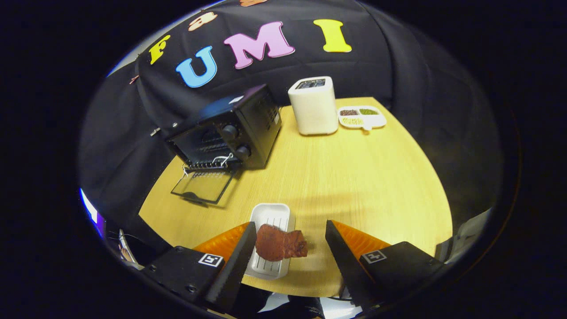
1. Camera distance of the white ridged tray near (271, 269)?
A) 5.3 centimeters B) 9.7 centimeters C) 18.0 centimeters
C
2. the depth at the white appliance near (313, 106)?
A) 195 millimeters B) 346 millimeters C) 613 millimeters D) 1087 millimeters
B
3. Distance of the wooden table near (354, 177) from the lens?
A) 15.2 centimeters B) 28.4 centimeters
B
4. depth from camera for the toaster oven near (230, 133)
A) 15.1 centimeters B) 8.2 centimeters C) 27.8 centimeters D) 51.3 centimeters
C
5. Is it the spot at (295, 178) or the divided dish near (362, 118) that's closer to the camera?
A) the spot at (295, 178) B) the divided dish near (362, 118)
A
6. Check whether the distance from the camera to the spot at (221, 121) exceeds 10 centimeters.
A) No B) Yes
B
